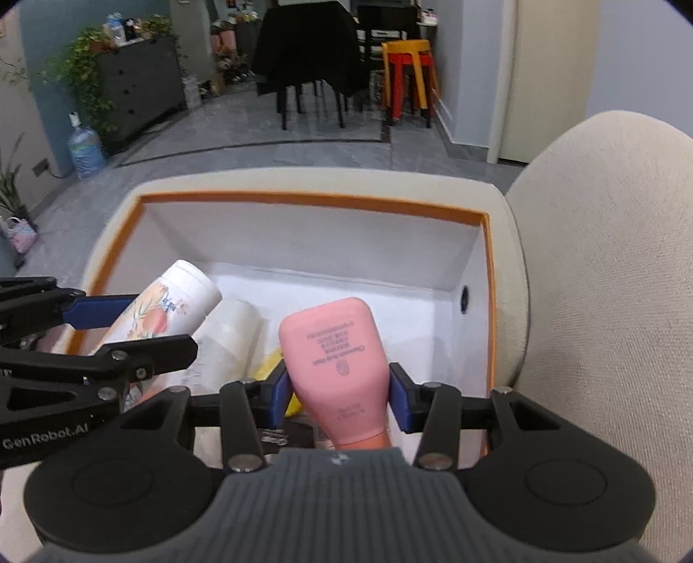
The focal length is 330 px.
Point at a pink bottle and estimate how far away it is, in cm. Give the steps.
Position in the image: (336, 360)
Edge pixels: (295, 393), (387, 365)
Size in pixels = √((387 − 295)² + (393 − 365)²) = 96 px
True size ≈ 3.6 cm
Depth = focal length × true size ÷ size in pixels = 330 × 3.6 ÷ 96 = 12.4 cm
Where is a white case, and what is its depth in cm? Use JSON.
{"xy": [230, 342], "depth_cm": 25.9}
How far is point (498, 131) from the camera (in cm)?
139.3
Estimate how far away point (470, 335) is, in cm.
21.4
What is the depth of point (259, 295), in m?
0.312
